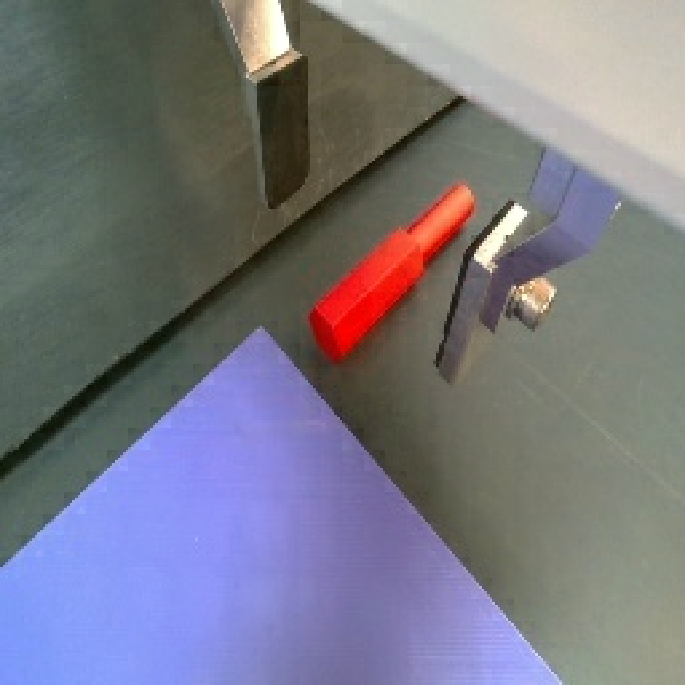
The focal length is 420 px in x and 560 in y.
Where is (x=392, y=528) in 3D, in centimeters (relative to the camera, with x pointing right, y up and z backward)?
(1.4, -3.3, -10.0)

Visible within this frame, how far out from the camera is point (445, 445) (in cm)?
16.9

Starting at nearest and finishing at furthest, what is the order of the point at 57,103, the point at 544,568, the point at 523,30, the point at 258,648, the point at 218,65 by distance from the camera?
the point at 523,30 → the point at 258,648 → the point at 544,568 → the point at 57,103 → the point at 218,65

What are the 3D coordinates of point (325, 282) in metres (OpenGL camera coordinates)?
(-0.005, 0.024, -0.213)

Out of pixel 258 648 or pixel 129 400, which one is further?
pixel 129 400

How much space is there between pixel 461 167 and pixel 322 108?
0.089 m

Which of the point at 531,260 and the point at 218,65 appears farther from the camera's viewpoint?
the point at 218,65

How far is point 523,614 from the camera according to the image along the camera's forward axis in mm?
139

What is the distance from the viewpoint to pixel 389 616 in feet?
0.298

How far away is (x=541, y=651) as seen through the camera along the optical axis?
0.439 feet

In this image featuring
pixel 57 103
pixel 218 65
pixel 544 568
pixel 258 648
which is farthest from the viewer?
pixel 218 65

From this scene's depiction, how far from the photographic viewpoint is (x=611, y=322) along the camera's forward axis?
19.5 cm

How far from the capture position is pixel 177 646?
9.0 centimetres

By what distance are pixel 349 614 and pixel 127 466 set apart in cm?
6.4

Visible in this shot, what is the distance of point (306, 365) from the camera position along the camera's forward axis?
0.623 feet

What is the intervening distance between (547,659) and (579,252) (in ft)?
0.329

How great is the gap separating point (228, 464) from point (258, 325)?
9.8 centimetres

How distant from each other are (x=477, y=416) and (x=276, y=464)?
0.099 m

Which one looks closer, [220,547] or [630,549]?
[220,547]

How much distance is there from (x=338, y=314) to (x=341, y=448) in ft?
0.242

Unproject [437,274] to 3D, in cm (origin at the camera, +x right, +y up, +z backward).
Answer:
(5.2, 2.7, -21.3)

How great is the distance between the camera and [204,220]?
199mm

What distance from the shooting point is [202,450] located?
0.364 ft
